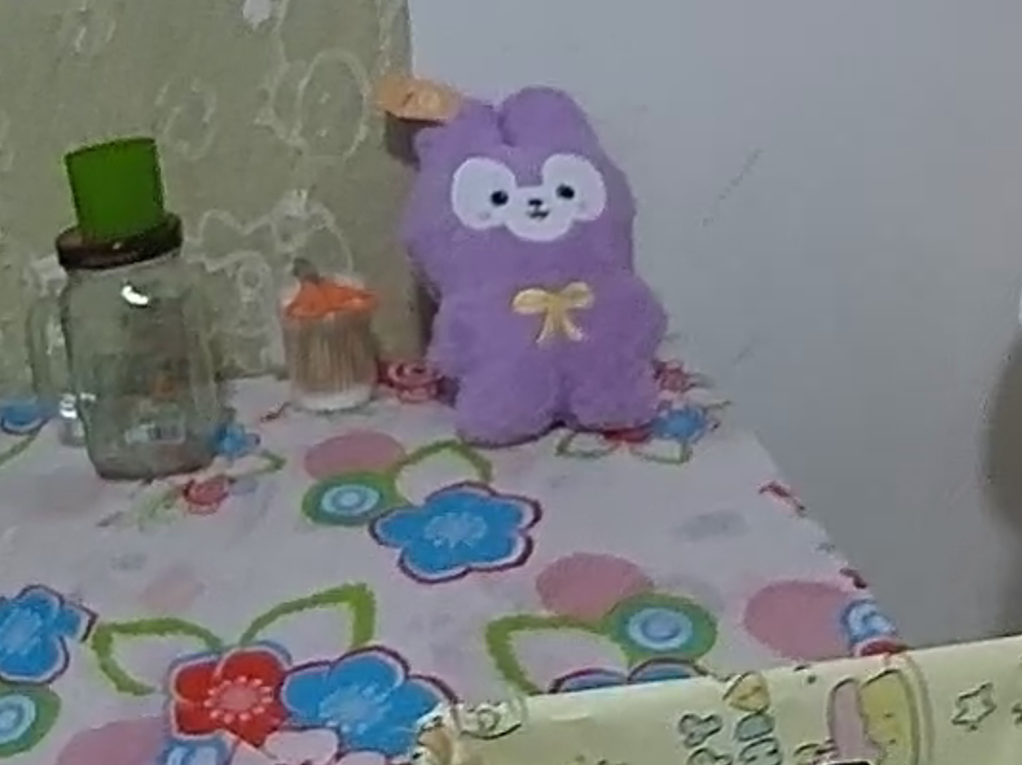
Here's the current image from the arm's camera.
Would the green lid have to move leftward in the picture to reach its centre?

no

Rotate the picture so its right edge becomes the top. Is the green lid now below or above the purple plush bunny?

below

